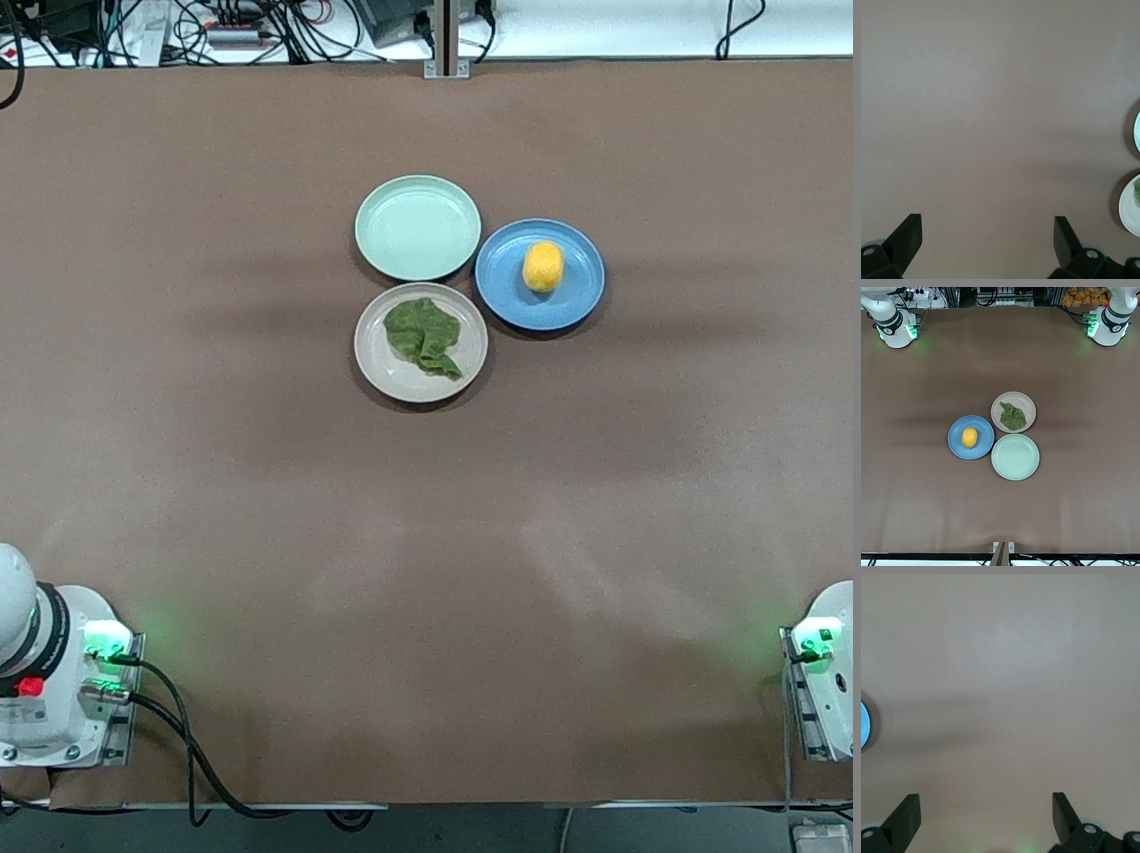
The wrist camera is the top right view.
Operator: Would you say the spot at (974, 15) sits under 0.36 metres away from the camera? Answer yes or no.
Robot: no
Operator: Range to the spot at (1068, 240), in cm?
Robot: 11.8 centimetres, roughly.
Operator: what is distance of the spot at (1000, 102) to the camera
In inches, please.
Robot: The depth is 22.4 inches.
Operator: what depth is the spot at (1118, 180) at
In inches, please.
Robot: 23.4 inches from the camera.
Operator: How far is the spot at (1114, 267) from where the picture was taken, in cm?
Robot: It's roughly 10.2 centimetres from the lens.
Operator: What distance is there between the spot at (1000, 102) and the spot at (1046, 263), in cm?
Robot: Best guess: 48.0 centimetres.
